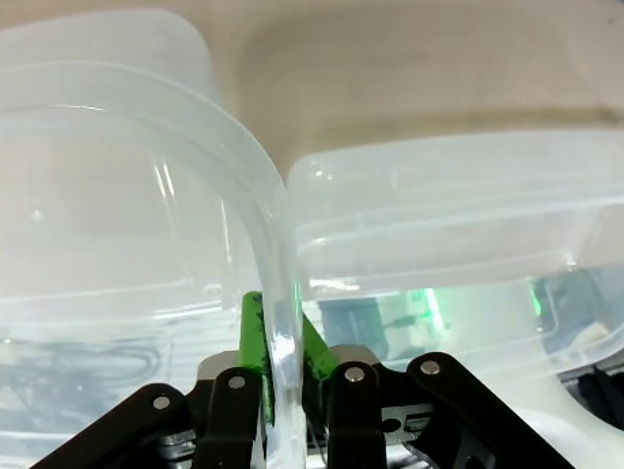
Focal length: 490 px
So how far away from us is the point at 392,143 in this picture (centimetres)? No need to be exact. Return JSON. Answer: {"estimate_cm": 33}
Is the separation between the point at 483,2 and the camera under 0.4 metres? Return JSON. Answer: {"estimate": true}
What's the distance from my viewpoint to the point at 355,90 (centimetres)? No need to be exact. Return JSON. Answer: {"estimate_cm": 30}
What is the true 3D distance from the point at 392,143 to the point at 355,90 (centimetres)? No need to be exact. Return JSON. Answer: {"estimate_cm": 5}
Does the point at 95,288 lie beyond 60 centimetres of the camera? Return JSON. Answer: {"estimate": false}
